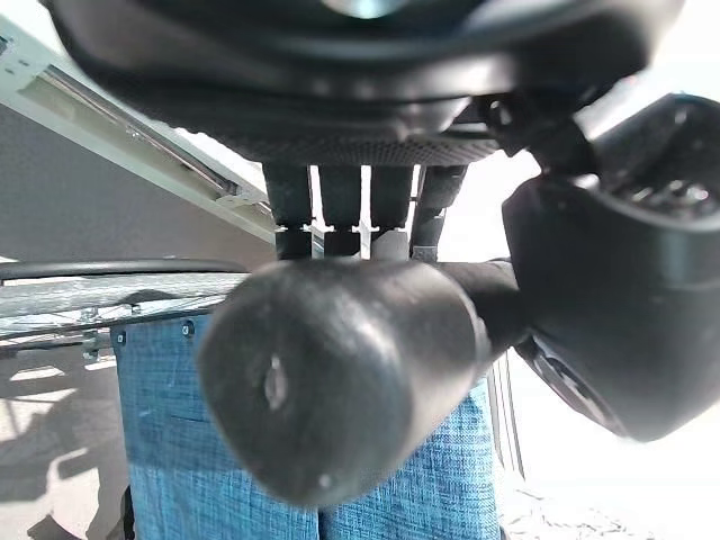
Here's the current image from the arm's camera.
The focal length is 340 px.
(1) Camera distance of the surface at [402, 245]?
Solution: Approximately 142 mm.
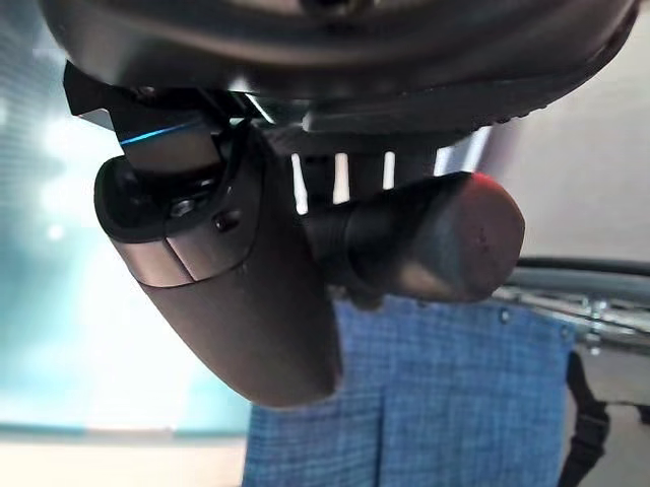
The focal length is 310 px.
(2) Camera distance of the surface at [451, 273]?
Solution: Approximately 74 mm.
